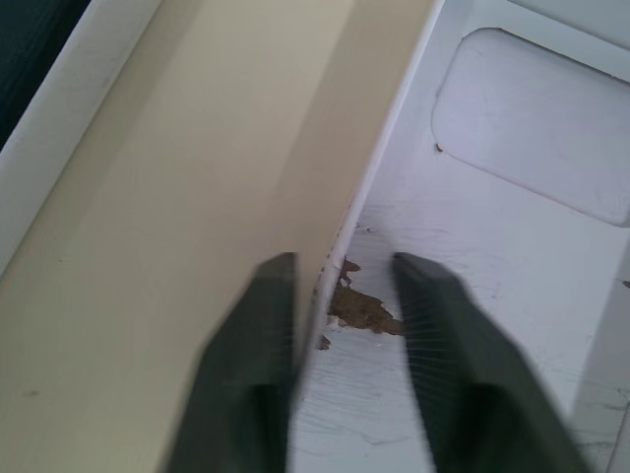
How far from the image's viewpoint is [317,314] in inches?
3.96

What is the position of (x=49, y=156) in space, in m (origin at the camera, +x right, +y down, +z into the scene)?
(-0.069, -0.021, 0.103)

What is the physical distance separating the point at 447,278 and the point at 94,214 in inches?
3.71

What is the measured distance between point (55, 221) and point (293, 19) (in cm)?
9.5

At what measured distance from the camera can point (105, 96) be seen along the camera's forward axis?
112 mm

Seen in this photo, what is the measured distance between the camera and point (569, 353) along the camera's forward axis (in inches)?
4.38

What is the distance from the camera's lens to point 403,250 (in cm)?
11.2

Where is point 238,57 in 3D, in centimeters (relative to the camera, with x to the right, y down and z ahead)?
(-2.2, -5.6, 12.1)

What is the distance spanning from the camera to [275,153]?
11.2 centimetres

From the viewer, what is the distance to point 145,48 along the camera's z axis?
114 millimetres

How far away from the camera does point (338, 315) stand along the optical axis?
0.105 m

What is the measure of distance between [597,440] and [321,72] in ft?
0.447

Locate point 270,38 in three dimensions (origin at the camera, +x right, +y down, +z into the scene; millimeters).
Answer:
(-13, -64, 125)

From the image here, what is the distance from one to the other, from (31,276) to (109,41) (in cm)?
6.9

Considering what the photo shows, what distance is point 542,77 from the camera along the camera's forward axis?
0.119 meters

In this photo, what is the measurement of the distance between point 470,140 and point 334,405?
0.281 ft

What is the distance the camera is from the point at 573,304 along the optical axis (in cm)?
11.2

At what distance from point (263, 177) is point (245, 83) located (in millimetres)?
32
